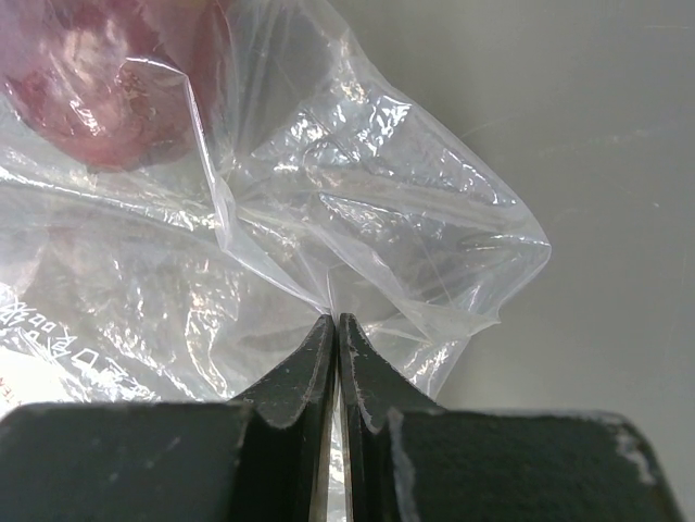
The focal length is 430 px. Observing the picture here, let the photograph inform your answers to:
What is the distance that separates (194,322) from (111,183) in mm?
69

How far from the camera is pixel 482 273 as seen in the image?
0.535ft

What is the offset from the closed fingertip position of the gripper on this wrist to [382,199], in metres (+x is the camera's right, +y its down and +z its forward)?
(0.017, -0.045, 0.015)

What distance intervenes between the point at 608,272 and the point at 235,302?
14.7cm

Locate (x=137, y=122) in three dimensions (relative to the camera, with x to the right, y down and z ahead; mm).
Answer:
(-76, -51, 152)

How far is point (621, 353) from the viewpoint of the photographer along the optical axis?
15.7cm

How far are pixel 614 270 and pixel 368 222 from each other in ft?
0.30

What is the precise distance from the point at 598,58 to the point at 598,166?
36 millimetres

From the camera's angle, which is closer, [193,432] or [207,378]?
[193,432]

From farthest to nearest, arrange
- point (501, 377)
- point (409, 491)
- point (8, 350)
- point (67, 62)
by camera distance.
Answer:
point (8, 350) → point (501, 377) → point (67, 62) → point (409, 491)

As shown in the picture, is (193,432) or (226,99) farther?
(226,99)

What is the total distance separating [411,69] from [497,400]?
0.447ft

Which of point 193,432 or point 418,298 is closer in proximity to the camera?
point 193,432

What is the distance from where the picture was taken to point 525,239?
0.16 metres

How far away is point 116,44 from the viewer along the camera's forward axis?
138mm

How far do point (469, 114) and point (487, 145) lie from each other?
0.01 meters

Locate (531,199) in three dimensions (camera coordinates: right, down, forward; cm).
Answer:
(6.8, -2.4, 15.6)

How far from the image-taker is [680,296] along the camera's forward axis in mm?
147

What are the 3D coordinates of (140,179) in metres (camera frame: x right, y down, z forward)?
(-0.087, -0.036, 0.178)

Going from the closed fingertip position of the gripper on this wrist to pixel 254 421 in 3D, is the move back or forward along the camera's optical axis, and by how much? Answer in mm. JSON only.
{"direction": "back", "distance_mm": 115}

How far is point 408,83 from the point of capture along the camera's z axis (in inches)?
6.31

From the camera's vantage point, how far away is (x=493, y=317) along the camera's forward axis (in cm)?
16.7

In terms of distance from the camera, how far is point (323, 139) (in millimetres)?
165

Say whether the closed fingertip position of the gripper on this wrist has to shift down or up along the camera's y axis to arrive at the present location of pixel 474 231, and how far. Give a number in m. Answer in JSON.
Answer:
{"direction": "up", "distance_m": 0.033}

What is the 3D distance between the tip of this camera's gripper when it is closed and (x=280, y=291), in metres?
0.04

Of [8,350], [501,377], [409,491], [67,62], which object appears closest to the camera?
[409,491]

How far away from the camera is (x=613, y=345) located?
15.7 centimetres
